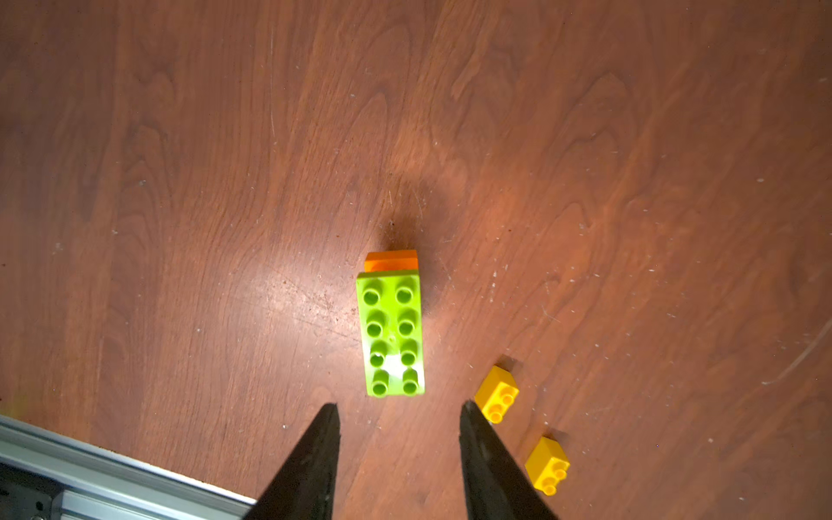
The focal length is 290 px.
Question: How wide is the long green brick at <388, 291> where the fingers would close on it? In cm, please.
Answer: 3.1 centimetres

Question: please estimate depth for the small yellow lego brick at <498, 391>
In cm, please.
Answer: 21.4 centimetres

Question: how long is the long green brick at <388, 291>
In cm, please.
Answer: 6.3 centimetres

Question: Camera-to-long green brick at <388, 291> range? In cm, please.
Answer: 14.6 centimetres

